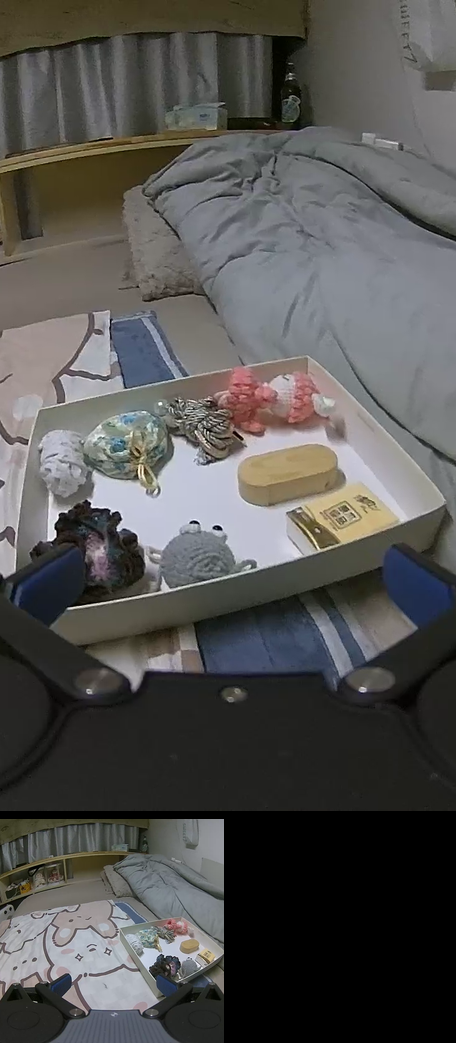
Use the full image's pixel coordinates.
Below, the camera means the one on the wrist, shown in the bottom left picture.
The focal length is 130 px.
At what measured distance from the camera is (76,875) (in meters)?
1.336

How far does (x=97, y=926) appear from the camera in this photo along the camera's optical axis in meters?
0.551

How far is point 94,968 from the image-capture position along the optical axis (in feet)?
1.196

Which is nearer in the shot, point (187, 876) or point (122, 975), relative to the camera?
point (122, 975)

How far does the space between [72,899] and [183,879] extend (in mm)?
809

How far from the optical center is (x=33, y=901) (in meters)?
0.865

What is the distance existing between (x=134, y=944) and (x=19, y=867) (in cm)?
121.2

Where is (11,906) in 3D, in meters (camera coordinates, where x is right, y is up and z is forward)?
(-0.973, 0.268, 0.950)

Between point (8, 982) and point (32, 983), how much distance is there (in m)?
0.096

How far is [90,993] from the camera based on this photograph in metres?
0.289

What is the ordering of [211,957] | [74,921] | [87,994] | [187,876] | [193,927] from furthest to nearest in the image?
[187,876]
[74,921]
[193,927]
[211,957]
[87,994]

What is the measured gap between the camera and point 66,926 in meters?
0.547

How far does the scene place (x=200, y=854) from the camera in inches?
29.75

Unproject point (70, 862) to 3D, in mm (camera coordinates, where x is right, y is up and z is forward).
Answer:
(-457, 778, 1235)

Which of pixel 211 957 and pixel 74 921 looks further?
pixel 74 921

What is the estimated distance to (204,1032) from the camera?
0.101ft

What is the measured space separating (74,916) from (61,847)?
1.071 m

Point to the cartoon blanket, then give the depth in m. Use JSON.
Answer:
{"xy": [45, 943], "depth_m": 0.451}
